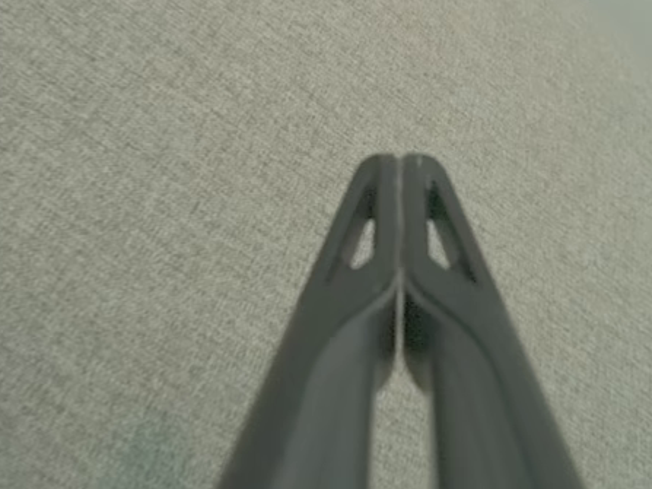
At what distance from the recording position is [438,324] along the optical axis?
78mm

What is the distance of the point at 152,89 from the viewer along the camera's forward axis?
0.632 ft

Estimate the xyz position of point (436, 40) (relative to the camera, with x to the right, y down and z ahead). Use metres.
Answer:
(0.045, -0.082, 0.276)

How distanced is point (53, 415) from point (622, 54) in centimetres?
35.9

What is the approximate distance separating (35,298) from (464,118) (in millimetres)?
164

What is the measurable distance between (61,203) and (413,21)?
16.3 centimetres

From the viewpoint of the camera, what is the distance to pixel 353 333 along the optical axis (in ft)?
0.25

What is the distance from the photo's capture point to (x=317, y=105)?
22.3 centimetres

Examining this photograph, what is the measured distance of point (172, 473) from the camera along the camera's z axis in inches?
6.30

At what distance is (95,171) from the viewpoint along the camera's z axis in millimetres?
175

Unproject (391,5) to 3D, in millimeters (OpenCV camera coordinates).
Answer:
(26, -95, 270)

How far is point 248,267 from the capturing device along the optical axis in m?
0.19

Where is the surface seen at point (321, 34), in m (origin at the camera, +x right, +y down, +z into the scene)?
(-0.001, -0.073, 0.239)

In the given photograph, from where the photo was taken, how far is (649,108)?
0.37m

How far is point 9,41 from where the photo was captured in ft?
0.58
